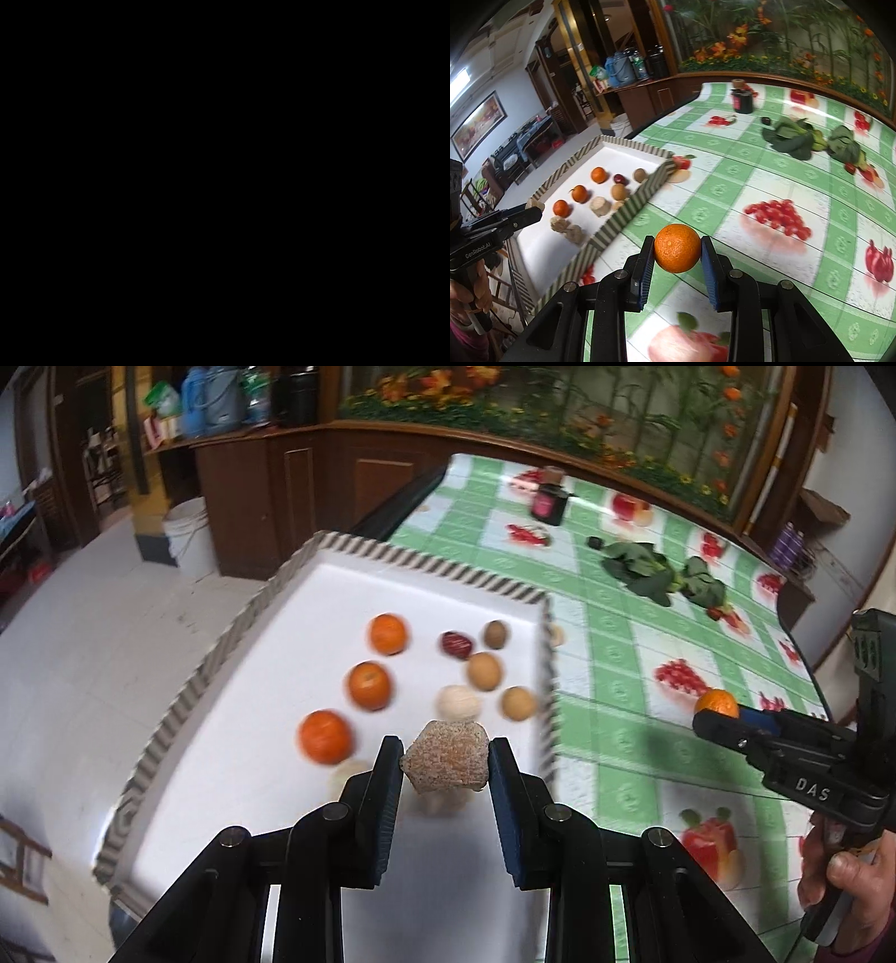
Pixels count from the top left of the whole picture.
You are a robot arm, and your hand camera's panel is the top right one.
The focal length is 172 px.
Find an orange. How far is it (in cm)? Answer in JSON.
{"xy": [677, 247], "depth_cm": 10.2}
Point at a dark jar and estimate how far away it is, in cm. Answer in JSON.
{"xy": [742, 101], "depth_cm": 36.6}
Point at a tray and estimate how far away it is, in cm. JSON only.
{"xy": [628, 214], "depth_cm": 23.5}
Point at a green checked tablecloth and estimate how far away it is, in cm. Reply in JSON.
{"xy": [757, 178], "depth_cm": 23.8}
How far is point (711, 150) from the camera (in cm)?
30.5
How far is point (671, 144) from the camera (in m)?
0.35
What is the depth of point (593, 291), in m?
0.07
